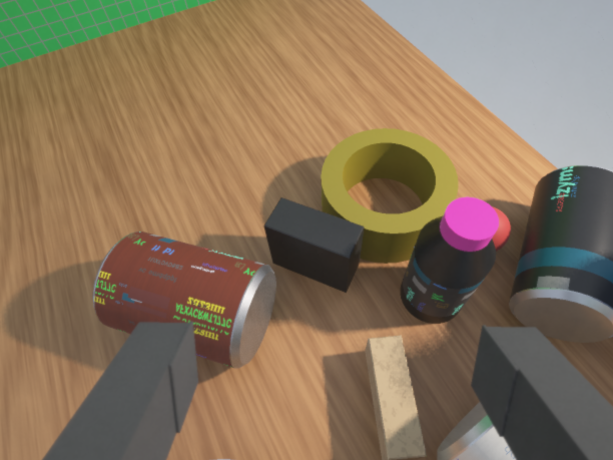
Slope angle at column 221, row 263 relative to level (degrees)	32
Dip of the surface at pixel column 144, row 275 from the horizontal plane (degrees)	9
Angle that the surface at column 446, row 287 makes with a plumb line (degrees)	0
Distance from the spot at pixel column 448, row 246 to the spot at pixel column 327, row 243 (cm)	8.3
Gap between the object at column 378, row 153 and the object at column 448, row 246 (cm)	1.0
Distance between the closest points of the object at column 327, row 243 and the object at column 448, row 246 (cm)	3.8
